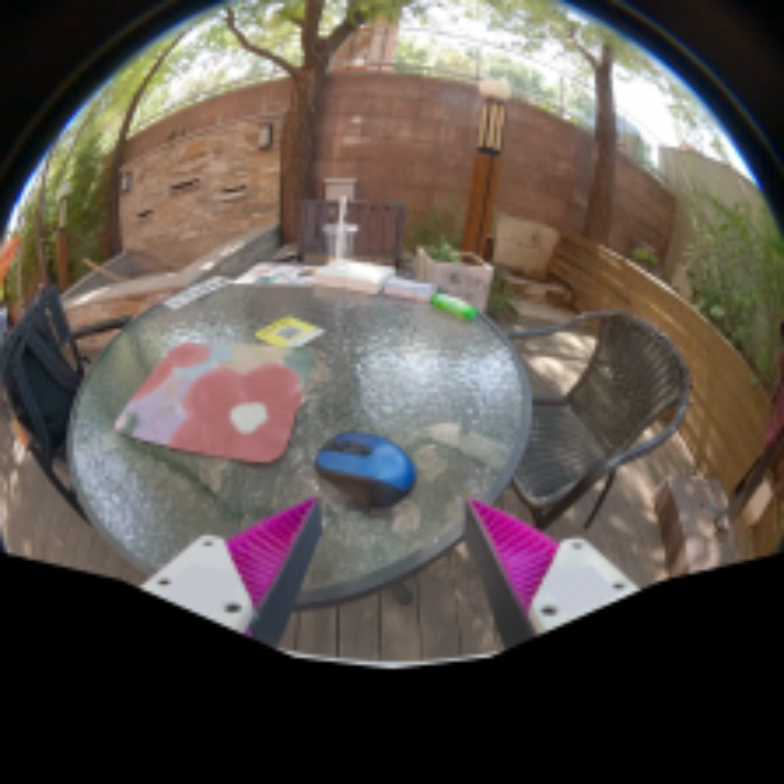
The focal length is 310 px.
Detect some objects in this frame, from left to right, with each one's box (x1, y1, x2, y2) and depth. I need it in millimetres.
1. floral mouse pad: [116, 343, 315, 462], 334 mm
2. yellow card: [256, 318, 322, 346], 471 mm
3. brown wooden bench: [298, 200, 406, 266], 1248 mm
4. blue computer mouse: [315, 430, 416, 508], 253 mm
5. white planter box: [413, 248, 494, 312], 1787 mm
6. green marker: [430, 294, 476, 318], 579 mm
7. black wicker chair: [508, 312, 690, 528], 717 mm

